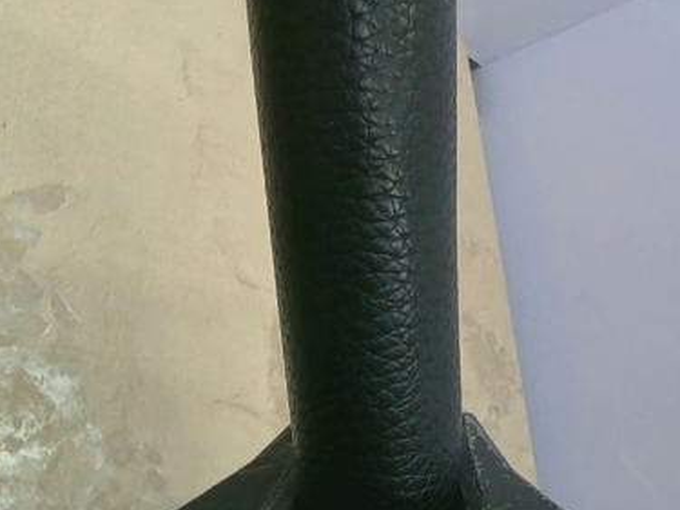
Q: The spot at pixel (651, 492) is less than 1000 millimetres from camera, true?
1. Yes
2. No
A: 1
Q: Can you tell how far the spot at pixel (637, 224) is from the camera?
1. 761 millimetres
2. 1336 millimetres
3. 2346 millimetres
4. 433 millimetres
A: 1
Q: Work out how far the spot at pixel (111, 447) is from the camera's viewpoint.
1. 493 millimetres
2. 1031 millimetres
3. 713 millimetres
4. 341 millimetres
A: 4
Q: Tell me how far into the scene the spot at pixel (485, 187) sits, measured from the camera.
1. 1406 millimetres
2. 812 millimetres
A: 2
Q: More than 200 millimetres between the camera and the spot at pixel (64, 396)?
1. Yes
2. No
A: 1
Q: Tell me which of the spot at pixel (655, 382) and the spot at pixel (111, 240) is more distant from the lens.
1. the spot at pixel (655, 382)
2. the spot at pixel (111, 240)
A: 1
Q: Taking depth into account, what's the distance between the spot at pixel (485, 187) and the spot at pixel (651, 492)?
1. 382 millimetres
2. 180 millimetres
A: 1
